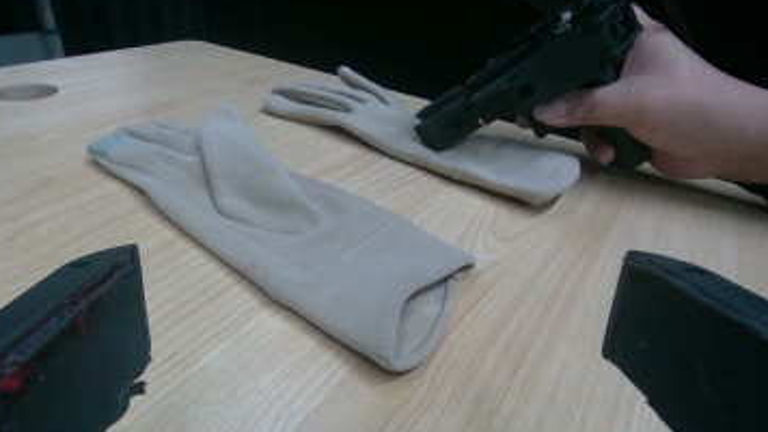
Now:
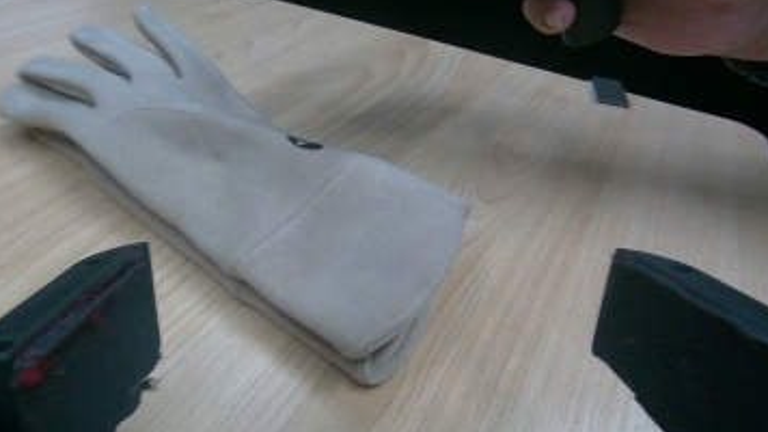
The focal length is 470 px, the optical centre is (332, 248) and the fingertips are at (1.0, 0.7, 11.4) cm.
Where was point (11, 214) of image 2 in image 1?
[80, 228]
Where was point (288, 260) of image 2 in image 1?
[319, 287]
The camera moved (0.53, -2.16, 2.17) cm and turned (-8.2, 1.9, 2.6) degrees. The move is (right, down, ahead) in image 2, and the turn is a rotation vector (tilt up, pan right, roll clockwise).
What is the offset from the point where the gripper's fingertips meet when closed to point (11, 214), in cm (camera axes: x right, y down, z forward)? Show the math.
In image 1: (80, 228)
Lens distortion: small
With the camera's turn undone = (80, 228) rotated by (8.2, -1.9, -2.6) degrees = (53, 171)
Disparity in y = 171 − 214 = -43 px
Pixels from centre = 171 − 248 = -77 px
Depth = (focal length × move down − pixels from centre × move ahead) / disparity = (470 × (-2.16) − (-77) × 2.17) / (-43) = (-1015.2 − (-167.09)) / (-43) = -848.11 / (-43) = 19.7 cm
Right of the camera ≈ -13.6 cm
Down from the camera ≈ -1.4 cm
Offset = (right, down, depth) − fingertips = (-13.6, -1.4, 19.7) − (1.0, 0.7, 11.4) = (-14.6, -2.1, 8.3) cm
Between the fingers? no
